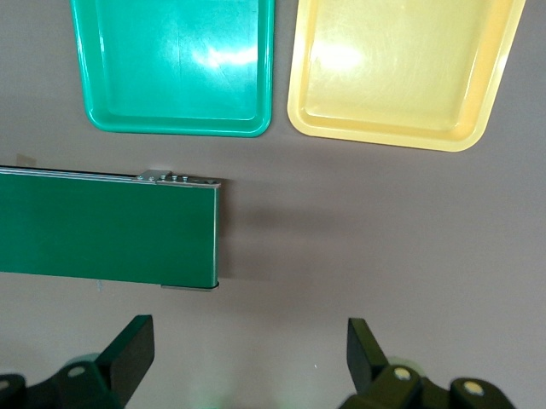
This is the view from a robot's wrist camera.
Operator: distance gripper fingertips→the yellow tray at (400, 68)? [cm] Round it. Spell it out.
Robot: Forty-one centimetres.
